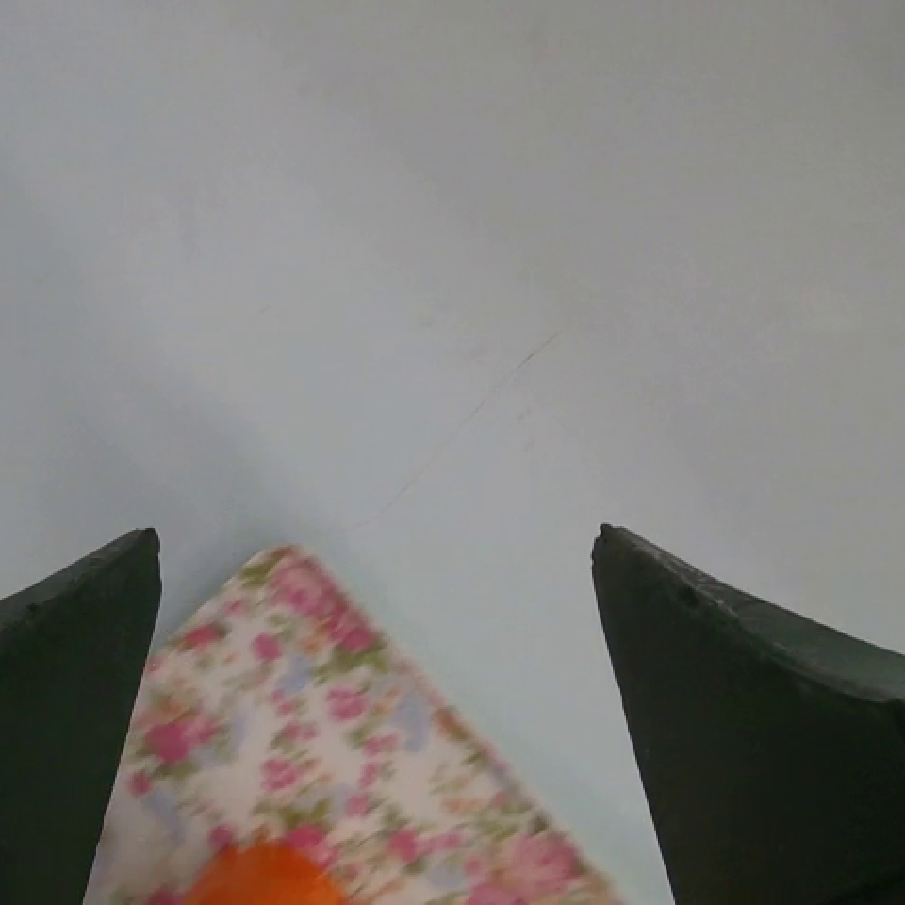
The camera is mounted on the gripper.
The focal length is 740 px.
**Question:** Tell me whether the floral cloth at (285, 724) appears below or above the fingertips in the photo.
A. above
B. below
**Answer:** B. below

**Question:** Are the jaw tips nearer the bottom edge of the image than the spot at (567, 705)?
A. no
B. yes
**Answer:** A. no

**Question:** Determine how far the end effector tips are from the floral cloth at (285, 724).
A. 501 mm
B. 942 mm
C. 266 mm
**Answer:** C. 266 mm

